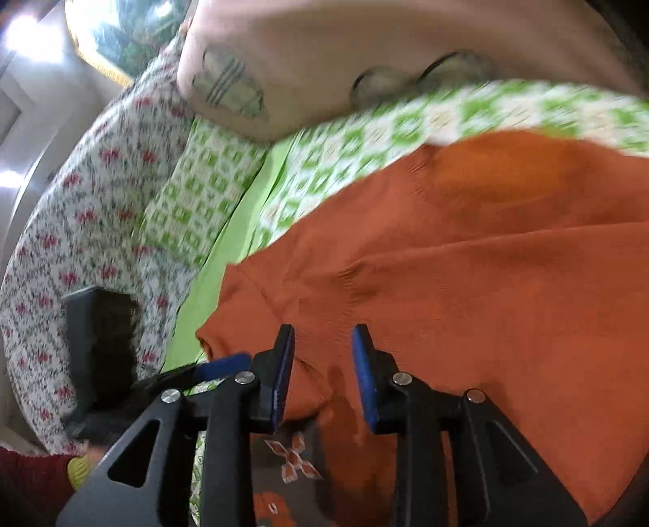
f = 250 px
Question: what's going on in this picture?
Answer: a black gripper with blue-edged fingers is over an orange knit top lying on a bed with green and white patterned bedding, with another black gripper and part of someone's hand off to the left.

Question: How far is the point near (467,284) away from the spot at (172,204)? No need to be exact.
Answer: approximately 555mm

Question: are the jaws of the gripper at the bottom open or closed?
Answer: they're open, with a clear gap between the two fingers.

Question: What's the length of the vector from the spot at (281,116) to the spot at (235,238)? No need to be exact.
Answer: approximately 232mm

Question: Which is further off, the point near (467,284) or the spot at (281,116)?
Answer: the spot at (281,116)

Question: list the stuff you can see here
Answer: there's an orange knit top, green and white patterned bedding, a floral fabric, a beige fabric with leaf-like prints, black grippers and part of a hand.

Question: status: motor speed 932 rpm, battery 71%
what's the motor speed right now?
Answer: the motor speed is 932 rpm.

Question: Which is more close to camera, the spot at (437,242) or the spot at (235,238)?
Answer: the spot at (437,242)

